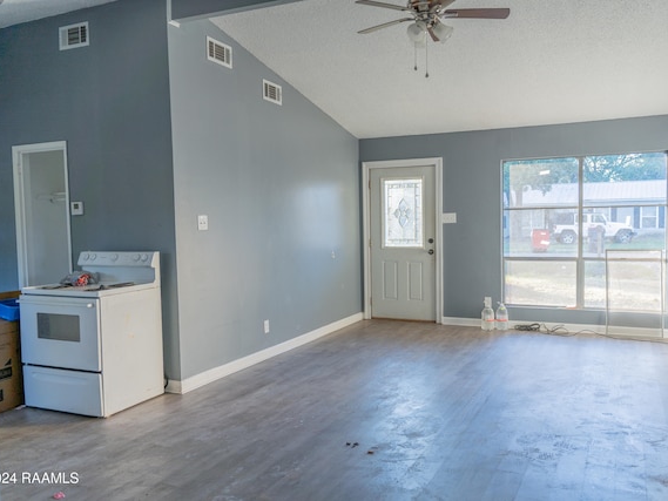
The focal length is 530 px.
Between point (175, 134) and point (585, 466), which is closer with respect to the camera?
point (585, 466)

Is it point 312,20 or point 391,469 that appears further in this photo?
point 312,20

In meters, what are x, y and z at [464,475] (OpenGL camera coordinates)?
(0.67, -1.16, -2.68)

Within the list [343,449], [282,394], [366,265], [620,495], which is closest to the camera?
[620,495]

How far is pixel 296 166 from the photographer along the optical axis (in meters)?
5.72

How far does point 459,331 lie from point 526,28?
11.5 ft

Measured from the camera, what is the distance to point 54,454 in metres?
3.10

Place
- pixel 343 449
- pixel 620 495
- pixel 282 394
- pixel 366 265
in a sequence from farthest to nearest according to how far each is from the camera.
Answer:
pixel 366 265, pixel 282 394, pixel 343 449, pixel 620 495

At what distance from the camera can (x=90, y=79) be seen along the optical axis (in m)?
4.42

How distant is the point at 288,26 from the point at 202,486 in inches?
142

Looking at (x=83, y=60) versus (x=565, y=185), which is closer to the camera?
(x=83, y=60)

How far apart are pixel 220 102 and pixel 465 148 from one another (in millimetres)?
3352

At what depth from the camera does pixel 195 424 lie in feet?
11.5

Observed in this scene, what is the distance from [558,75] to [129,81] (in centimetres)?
386

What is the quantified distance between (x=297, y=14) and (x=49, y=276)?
11.3 ft

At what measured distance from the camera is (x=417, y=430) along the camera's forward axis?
330cm

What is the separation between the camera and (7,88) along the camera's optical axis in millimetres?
4877

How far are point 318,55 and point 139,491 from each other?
3912 millimetres

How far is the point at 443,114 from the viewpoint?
6.18 metres

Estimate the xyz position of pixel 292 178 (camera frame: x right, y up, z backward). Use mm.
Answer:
(-437, 765, -5641)

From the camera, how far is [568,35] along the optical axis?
429cm

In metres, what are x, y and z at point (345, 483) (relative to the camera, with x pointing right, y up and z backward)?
(0.06, -1.17, -2.63)

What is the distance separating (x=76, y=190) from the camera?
14.9 feet
